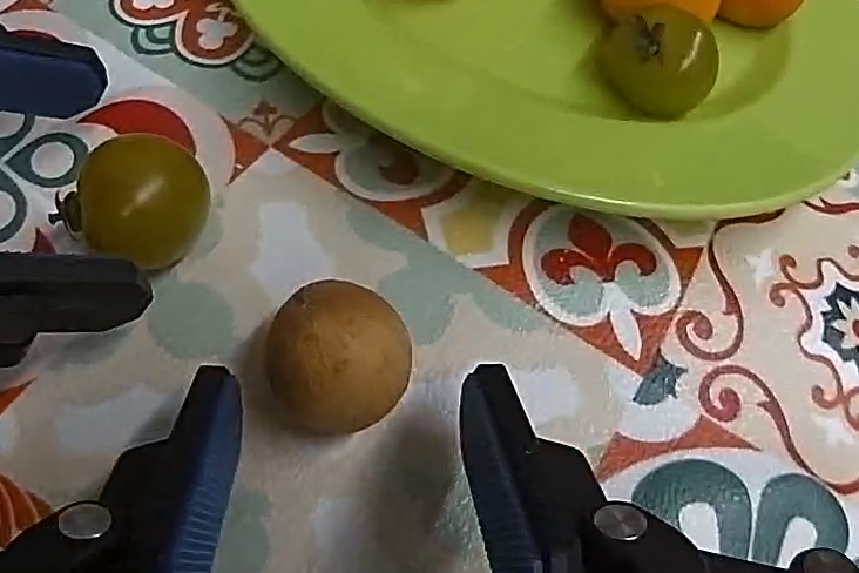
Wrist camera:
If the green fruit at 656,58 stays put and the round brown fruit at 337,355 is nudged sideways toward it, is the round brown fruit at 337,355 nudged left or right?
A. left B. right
B
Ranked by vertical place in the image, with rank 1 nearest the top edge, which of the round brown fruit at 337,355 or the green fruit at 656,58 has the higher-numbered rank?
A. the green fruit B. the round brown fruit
B
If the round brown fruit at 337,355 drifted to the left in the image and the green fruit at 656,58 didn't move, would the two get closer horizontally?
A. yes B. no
B
